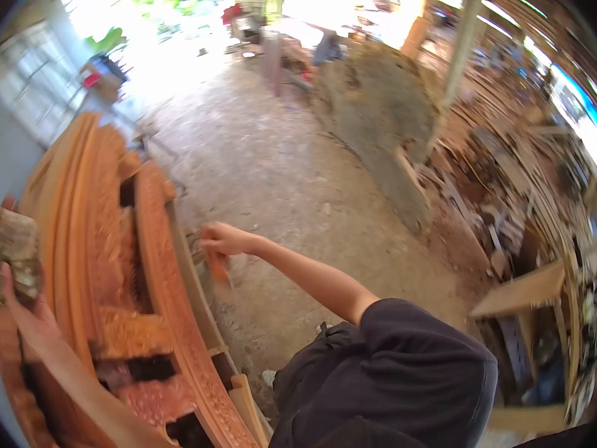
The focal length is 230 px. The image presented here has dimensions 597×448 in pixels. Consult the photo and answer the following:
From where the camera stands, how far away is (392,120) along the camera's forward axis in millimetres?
1366

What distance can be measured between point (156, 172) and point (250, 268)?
103.7 cm

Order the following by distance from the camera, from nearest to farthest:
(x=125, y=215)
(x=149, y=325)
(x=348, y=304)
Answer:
(x=348, y=304) → (x=149, y=325) → (x=125, y=215)

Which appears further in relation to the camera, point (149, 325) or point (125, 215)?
point (125, 215)

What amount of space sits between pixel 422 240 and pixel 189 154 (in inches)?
105.03

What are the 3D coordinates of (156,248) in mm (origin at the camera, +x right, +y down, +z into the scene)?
(-680, 116, 944)

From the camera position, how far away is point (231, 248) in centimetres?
47.4

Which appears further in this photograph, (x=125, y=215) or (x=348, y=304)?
(x=125, y=215)

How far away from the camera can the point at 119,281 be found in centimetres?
56.8

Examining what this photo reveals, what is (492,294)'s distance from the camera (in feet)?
4.832

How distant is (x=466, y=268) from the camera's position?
5.197 feet

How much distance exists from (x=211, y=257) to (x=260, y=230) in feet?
4.485

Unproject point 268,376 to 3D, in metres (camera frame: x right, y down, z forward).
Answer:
(-0.199, 1.037, 1.300)

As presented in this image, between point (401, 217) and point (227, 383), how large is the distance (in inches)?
69.19

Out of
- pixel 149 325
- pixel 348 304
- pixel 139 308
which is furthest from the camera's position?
pixel 139 308

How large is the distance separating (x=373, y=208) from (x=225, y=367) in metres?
1.668

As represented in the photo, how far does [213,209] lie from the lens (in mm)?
2005

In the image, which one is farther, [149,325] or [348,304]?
[149,325]

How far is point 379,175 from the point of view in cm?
183.6

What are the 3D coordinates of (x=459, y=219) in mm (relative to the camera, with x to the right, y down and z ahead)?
(1617, -54, 1895)

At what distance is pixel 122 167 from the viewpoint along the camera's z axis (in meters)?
0.867

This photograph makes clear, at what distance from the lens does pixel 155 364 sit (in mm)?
994

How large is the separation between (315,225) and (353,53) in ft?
4.768
